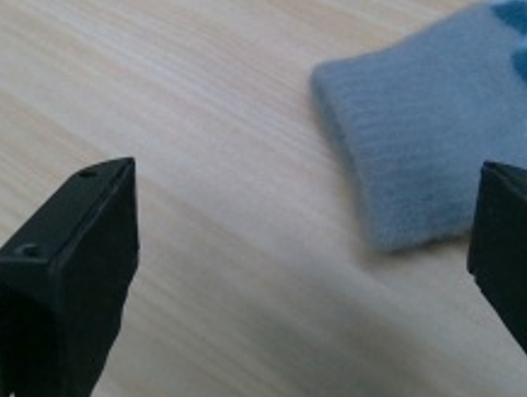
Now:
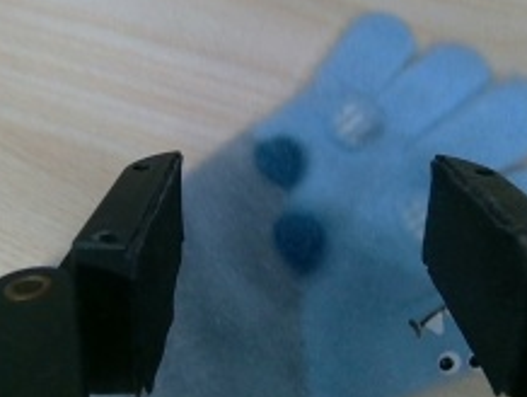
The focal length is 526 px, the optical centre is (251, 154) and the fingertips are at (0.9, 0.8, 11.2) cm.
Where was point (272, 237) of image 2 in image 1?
[510, 64]
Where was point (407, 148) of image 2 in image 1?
out of view
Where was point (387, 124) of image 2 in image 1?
out of view
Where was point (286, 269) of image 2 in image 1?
[521, 88]
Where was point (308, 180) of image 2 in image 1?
out of view
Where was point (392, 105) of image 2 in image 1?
out of view
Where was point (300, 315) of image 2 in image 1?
out of view
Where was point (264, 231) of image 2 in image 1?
[504, 59]
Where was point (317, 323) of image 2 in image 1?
out of view
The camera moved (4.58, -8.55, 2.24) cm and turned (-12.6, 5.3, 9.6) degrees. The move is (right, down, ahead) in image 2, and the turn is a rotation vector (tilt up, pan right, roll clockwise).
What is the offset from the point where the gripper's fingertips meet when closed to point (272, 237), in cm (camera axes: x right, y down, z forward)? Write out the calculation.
Match in image 1: (510, 64)
Lens distortion: small
Without the rotation = (510, 64) rotated by (12.6, -5.3, -9.6) degrees = (440, -96)
Disparity in y = -96 - 237 = -333 px
Pixels from centre = -96 - 154 = -250 px
Depth = (focal length * move down - pixels from centre * move ahead) / disparity = (526 * (-8.55) - (-250) * 2.24) / (-333) = (-4497.3 - (-560)) / (-333) = -3937.3 / (-333) = 11.8 cm
Right of the camera = (x - centre x) * depth / focal length = (272 - 251) * 11.8 / 526 = 0.5 cm
Down from the camera = (y - centre y) * depth / focal length = (237 - 154) * 11.8 / 526 = 1.9 cm
Offset = (right, down, depth) - fingertips = (0.5, 1.9, 11.8) - (0.9, 0.8, 11.2) = (-0.4, 1.1, 0.6) cm
Between the fingers? maybe
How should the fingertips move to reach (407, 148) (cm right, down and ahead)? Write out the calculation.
Match in image 1: out of view, so can't triangulate
Depth: about 12.6 cm
Right of the camera = (x - centre x) * depth / focal length = (407 - 251) * 12.6 / 526 = 3.7 cm
Down from the camera = (y - centre y) * depth / focal length = (148 - 154) * 12.6 / 526 = -0.1 cm
Offset = (right, down, depth) - fingertips = (3.7, -0.1, 12.6) - (0.9, 0.8, 11.2) = (2.8, -0.9, 1.4) cm
Between the fingers? no
